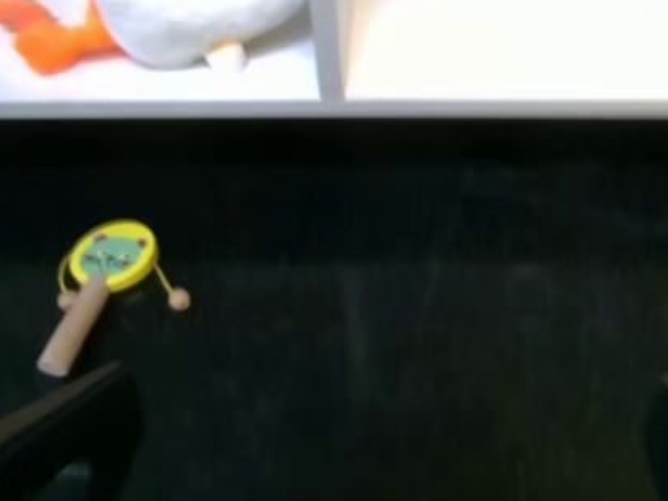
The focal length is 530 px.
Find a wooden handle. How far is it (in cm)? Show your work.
Position in the image: (62, 349)
Endpoints: (49, 373), (101, 276)
Size in the image = √((101 - 49)² + (373 - 276)²) = 110 px
Actual size ≈ 5.8 cm
Distance = focal length × actual size / size in the image = 530 × 5.8 / 110 = 27.9 cm
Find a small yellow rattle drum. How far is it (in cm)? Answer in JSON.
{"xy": [112, 258], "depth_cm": 31.8}
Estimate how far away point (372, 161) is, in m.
0.385
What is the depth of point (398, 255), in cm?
33.4
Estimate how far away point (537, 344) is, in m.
0.295
